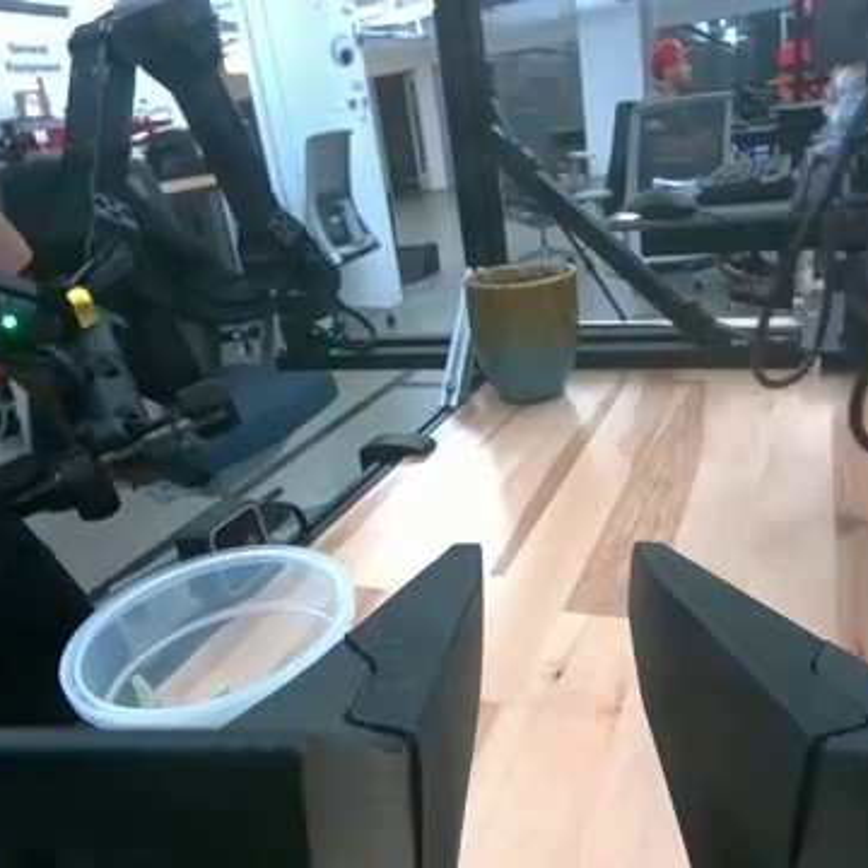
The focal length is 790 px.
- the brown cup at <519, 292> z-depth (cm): 66.6
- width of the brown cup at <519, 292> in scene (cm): 9.2
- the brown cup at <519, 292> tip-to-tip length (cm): 12.9
